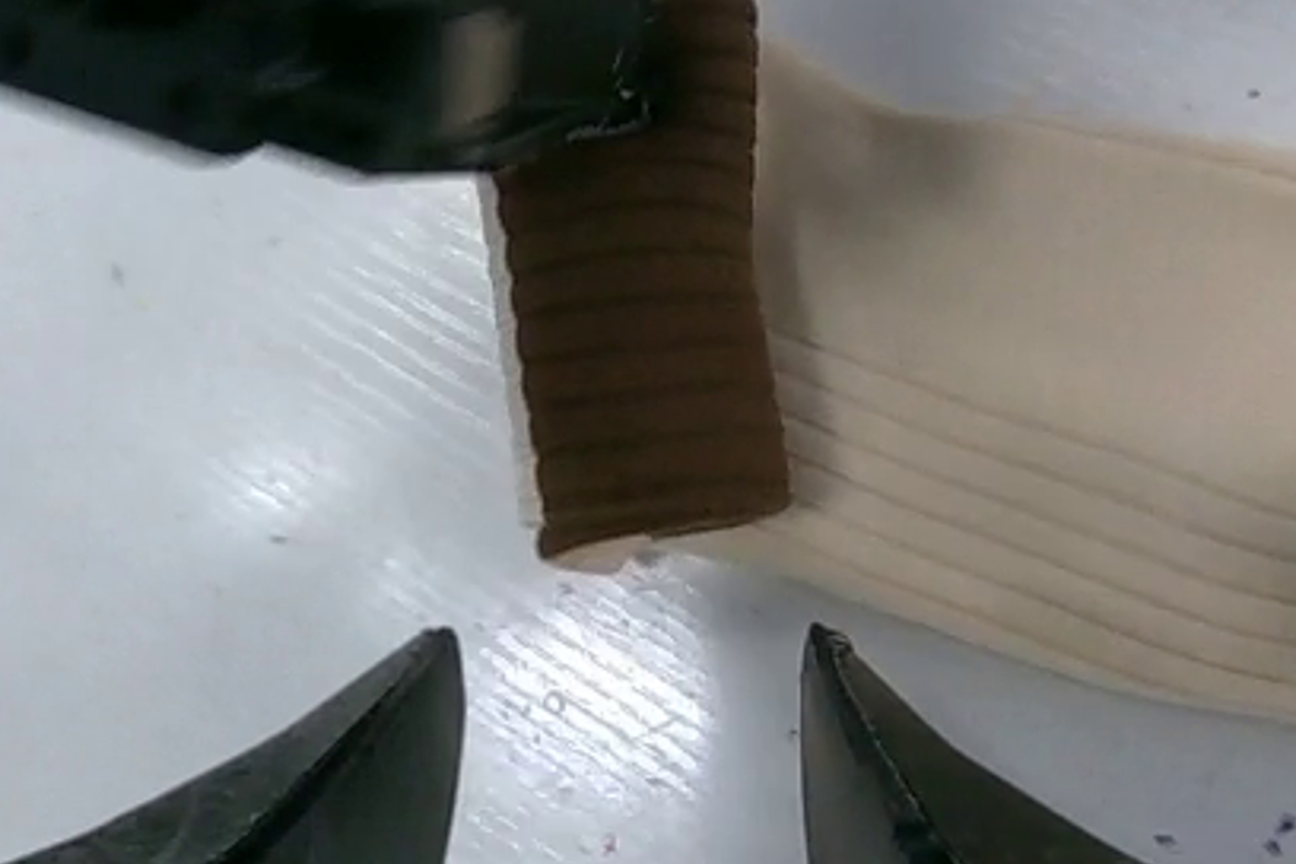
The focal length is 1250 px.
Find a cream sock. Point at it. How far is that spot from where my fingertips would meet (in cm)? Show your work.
Where the fingertips would meet: pixel (626, 670), depth ≈ 14.9 cm
Cream sock: pixel (1269, 433), depth ≈ 18.3 cm
Ahead = object depth − fingertip depth = 18.3 − 14.9 = 3.4 cm
Right of the fingertips ≈ 9.3 cm
Down from the fingertips ≈ -3.0 cm
Distance = √(ahead² + right² + down²) = √(3.4² + 9.3² + (-3.0)²) = 10.3 cm
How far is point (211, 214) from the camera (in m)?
0.232
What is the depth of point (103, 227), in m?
0.239
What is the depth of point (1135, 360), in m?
0.188
